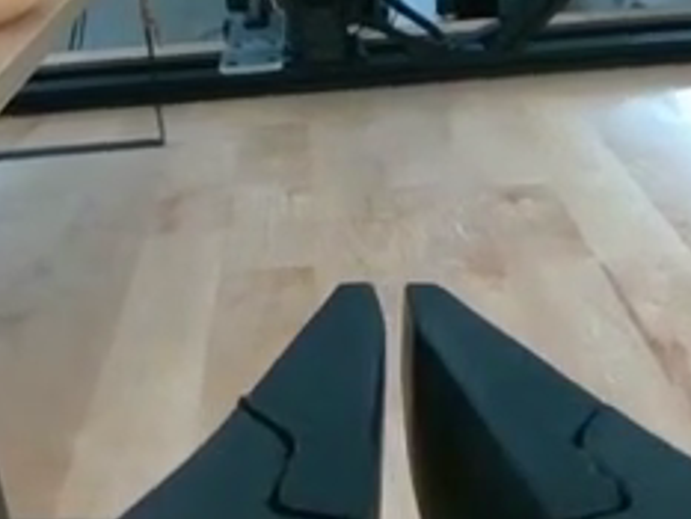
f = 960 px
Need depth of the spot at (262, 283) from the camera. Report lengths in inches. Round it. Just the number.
19
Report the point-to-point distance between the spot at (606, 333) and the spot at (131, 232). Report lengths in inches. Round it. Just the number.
11
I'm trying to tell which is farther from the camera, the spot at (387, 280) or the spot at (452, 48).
spot at (452, 48)
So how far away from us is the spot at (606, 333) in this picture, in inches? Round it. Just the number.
17
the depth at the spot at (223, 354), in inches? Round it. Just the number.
17
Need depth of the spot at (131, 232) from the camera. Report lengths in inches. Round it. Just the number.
22
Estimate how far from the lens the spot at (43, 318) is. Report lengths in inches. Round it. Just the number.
18
